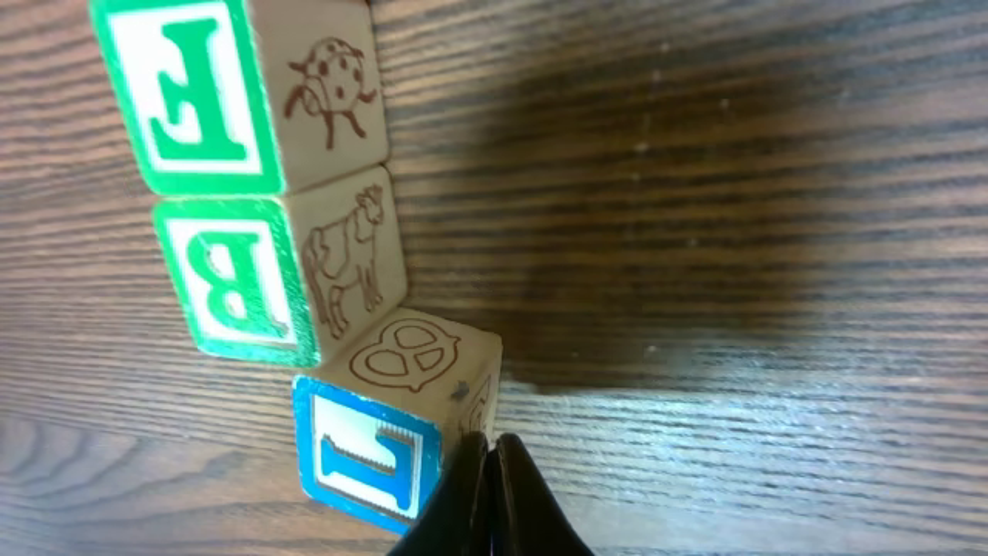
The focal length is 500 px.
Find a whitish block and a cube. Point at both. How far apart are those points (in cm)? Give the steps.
Whitish block: at (406, 385), depth ≈ 8.8 cm
Cube: at (244, 77), depth ≈ 6.9 cm
Offset in the image plane ≈ 5.0 cm
Depth offset = 8.8 - 6.9 = 1.9 cm
Total distance = √(offset in the image plane² + depth offset²) = √(5.0² + 1.9²) = 5.3 cm
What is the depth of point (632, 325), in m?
0.10
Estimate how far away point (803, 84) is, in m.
0.07
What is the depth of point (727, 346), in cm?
9.0
